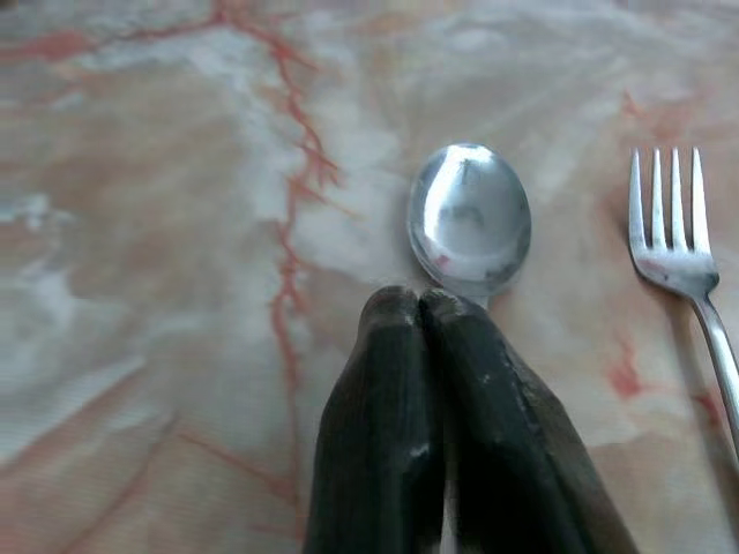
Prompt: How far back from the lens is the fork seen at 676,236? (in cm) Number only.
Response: 15.0

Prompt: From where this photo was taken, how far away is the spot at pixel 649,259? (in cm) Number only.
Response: 14.6

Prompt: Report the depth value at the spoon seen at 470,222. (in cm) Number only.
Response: 15.3

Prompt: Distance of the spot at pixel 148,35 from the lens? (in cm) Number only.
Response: 31.2

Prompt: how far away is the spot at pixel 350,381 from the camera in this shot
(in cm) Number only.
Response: 6.9

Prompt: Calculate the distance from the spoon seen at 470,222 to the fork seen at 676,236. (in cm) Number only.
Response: 6.7

